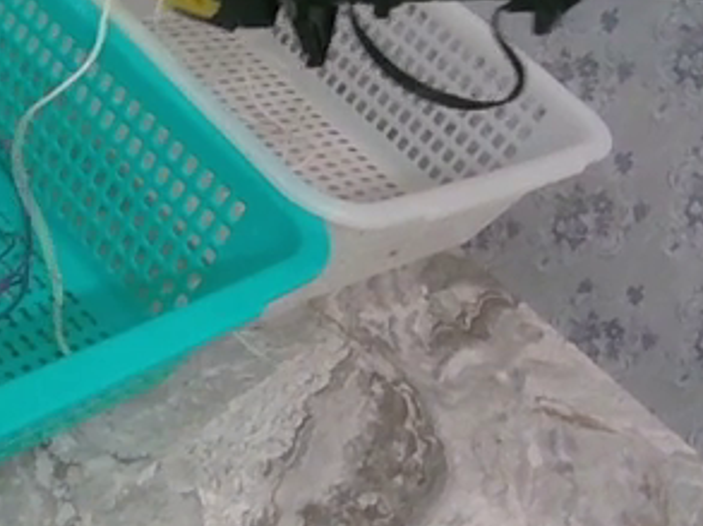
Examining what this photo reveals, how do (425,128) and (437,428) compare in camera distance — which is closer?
(437,428)

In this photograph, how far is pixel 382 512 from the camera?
435mm

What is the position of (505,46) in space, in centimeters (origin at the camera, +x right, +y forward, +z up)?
(9.3, 60.8, 13.3)

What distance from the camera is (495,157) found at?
0.617 metres

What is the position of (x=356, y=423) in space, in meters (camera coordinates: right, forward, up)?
(0.002, 0.467, -0.080)

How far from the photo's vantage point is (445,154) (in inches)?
25.07

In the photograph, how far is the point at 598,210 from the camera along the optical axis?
2.094 feet

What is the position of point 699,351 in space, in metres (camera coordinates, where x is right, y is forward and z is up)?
(0.217, 0.625, -0.057)

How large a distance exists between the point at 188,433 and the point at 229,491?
0.109 feet

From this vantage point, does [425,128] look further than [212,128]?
Yes

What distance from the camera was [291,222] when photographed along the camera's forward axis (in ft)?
1.301

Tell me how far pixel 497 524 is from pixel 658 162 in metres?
0.264

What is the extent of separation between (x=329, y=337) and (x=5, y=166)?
19.5 cm

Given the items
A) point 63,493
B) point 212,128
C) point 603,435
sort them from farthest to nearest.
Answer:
point 603,435 > point 212,128 > point 63,493

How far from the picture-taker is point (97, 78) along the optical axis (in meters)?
0.444

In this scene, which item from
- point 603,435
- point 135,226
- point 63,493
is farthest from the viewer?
point 603,435

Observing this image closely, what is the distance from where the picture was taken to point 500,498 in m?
0.473

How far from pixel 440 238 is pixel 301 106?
0.590 feet

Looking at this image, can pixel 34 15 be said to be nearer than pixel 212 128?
No

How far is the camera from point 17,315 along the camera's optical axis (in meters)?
0.422

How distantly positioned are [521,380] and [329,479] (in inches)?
6.19

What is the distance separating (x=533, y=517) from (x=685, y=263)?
0.221 meters

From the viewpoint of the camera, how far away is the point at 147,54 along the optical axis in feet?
1.419
